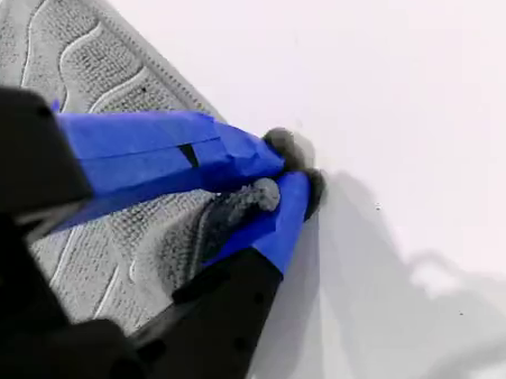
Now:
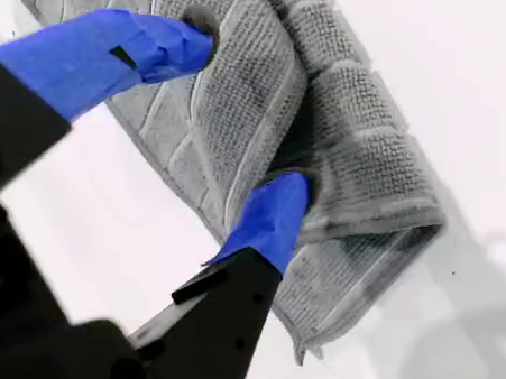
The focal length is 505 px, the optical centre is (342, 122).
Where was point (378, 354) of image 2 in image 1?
out of view
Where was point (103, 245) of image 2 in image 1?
out of view
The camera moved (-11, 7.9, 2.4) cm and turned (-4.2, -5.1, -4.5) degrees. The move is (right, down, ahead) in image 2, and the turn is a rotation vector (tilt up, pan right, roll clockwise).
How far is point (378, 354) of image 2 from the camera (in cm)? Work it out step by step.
In image 1: out of view, so can't triangulate
Estimated depth ≈ 18.1 cm
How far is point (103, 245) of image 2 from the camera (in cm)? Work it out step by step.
In image 1: out of view, so can't triangulate
Estimated depth ≈ 27.5 cm
